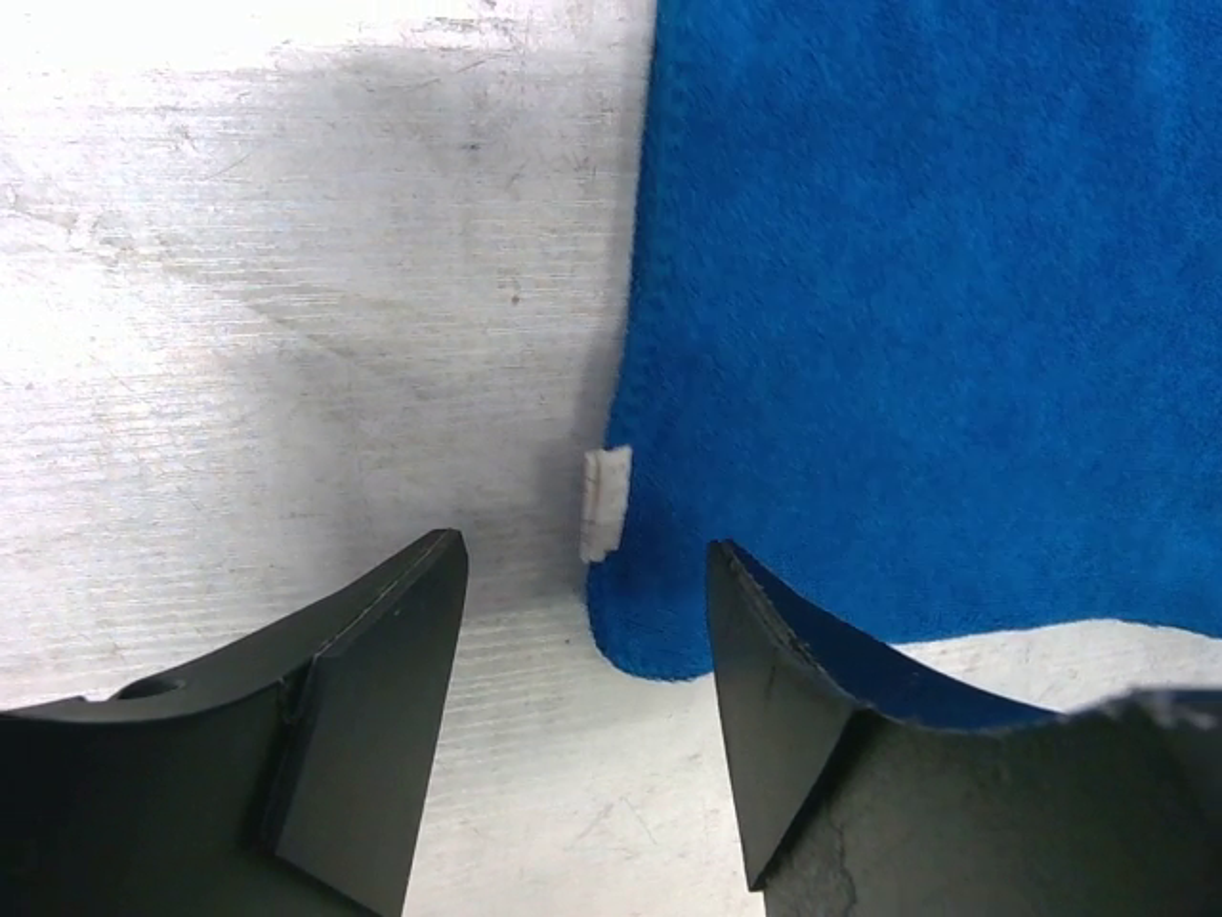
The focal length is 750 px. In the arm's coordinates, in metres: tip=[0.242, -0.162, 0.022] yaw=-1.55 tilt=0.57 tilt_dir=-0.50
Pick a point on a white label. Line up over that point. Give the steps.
White label: pixel (608, 467)
Going straight down, the gripper lands at: (568, 529)
Offset right in the image ≈ 0.008 m
Offset up in the image ≈ 0.013 m
Image right, in the arm's axes = (cos(yaw), sin(yaw)) = (cos(-1.55), sin(-1.55)) = (0.021, -1.000)
Image up, in the arm's axes = (-sin(yaw), cos(yaw)) = (1.000, 0.021)
Move = offset right · image right + offset up · image up = 0.008 · (0.021, -1.000) + 0.013 · (1.000, 0.021) = (0.013, -0.008) m
Target = tip + move = (0.242, -0.162) + (0.013, -0.008) = (0.255, -0.170) m
Distance to move = √(0.013² + (-0.008)²) = 0.015 m
Lined up before the move (within 0.02 m)? 0.015 < 0.02, so yes
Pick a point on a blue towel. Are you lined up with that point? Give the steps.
Blue towel: pixel (923, 371)
Going straight down, the gripper lands at: (568, 529)
Offset right in the image ≈ 0.080 m
Offset up in the image ≈ 0.028 m
Image right, in the arm's axes = (cos(yaw), sin(yaw)) = (cos(-1.55), sin(-1.55)) = (0.021, -1.000)
Image up, in the arm's axes = (-sin(yaw), cos(yaw)) = (1.000, 0.021)
Move = offset right · image right + offset up · image up = 0.080 · (0.021, -1.000) + 0.028 · (1.000, 0.021) = (0.030, -0.079) m
Target = tip + move = (0.242, -0.162) + (0.030, -0.079) = (0.272, -0.241) m
Distance to move = √(0.030² + (-0.079)²) = 0.085 m
Lined up (within 0.02 m)? 0.085 ≥ 0.02, so no
